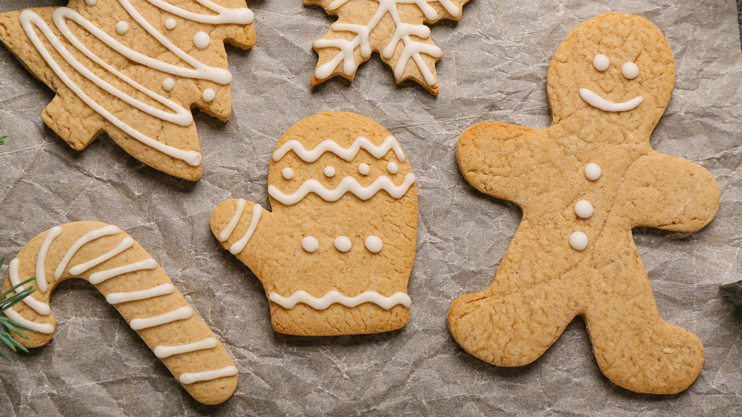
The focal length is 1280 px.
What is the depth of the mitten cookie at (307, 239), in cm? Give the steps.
Edge pixels: (316, 113), (316, 336)
True span ≈ 8.1 cm
Span in the image = 336 - 113 = 223 px
Depth = focal length * true span / span in the image = 1280 * 8.1 / 223 = 46.5 cm
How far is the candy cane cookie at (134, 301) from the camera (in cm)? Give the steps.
Edge pixels: (4, 286), (231, 358)
True span ≈ 8.5 cm
Span in the image = sqrt((231 - 4)^2 + (358 - 286)^2) = 238 px
Depth = focal length * true span / span in the image = 1280 * 8.5 / 238 = 45.7 cm
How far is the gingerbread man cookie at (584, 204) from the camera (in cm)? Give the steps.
Edge pixels: (620, 12), (620, 386)
True span ≈ 13.7 cm
Span in the image = 386 - 12 = 374 px
Depth = focal length * true span / span in the image = 1280 * 13.7 / 374 = 46.9 cm
